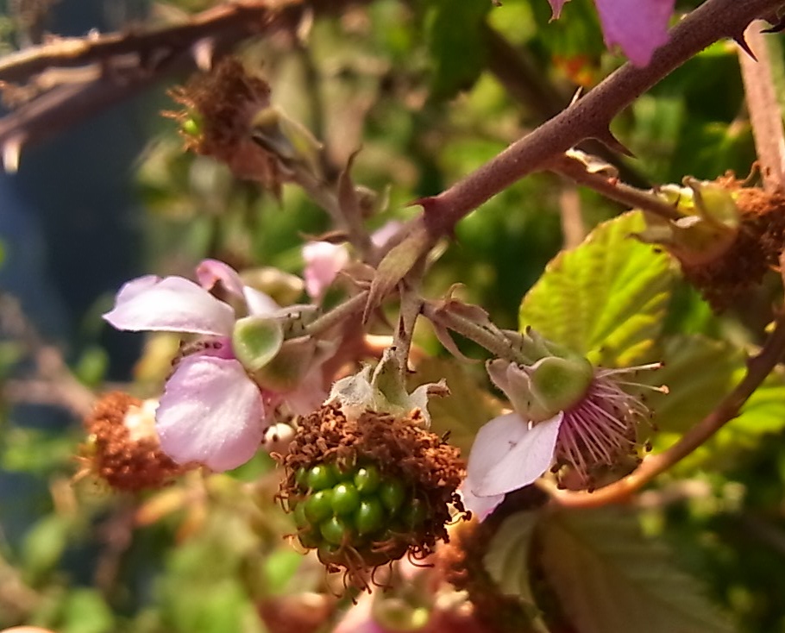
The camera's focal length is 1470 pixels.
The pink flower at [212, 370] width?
Something like 1.6 centimeters.

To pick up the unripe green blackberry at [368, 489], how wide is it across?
I'd put it at 1.4 centimeters.

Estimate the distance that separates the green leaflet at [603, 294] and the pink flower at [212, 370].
Roughly 4.0 centimeters.

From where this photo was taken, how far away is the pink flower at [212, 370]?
Approximately 12.2 centimeters.

